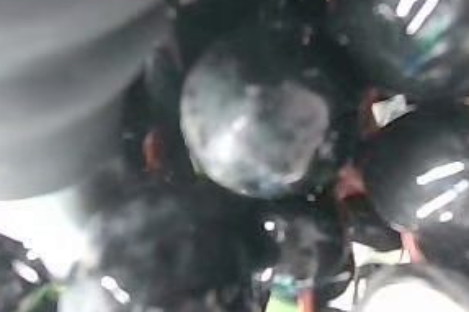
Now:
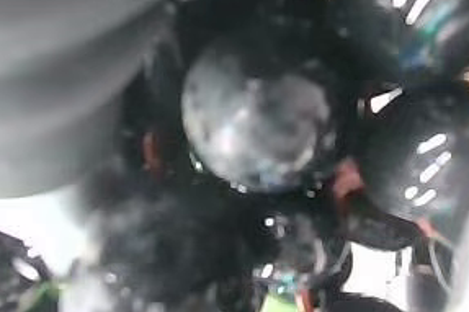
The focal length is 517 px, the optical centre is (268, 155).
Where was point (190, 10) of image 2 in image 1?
on the gripper
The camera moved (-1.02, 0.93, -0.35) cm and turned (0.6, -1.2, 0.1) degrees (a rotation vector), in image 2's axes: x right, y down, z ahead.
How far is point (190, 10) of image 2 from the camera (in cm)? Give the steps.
In image 1: it moves with the camera, so can't triangulate
Depth ≈ 7.6 cm
